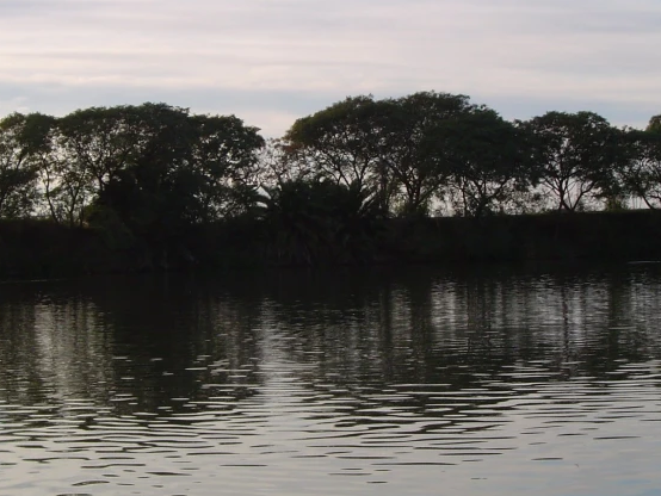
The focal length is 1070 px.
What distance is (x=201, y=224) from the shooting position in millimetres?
78016

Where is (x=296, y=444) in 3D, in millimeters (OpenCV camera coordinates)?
(-488, 2805, 15290)

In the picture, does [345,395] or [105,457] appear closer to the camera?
[105,457]

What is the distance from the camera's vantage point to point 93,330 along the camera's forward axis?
35.1 meters

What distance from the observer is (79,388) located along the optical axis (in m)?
21.9

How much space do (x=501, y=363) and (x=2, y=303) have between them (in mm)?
31772

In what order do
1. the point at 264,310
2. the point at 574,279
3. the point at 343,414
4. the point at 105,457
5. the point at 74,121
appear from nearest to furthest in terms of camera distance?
the point at 105,457
the point at 343,414
the point at 264,310
the point at 574,279
the point at 74,121

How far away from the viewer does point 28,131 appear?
7173 cm

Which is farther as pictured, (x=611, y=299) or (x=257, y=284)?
(x=257, y=284)

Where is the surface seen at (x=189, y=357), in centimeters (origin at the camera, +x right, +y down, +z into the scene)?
(-361, 279, 2720)

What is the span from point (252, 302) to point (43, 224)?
1238 inches

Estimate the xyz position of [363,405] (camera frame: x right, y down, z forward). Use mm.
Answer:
(568, 2746, 18599)

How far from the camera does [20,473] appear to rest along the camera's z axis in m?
13.8

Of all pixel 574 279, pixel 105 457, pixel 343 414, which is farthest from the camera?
pixel 574 279

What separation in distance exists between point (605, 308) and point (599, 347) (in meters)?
13.3

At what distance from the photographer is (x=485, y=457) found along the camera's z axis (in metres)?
14.1

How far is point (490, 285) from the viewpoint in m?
57.1

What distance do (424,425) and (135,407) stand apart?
5.59 m

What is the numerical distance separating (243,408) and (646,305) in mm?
24933

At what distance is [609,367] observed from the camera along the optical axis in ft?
74.7

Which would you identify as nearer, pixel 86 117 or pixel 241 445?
pixel 241 445

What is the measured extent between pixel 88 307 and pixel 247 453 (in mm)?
33141

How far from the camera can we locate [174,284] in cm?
6360
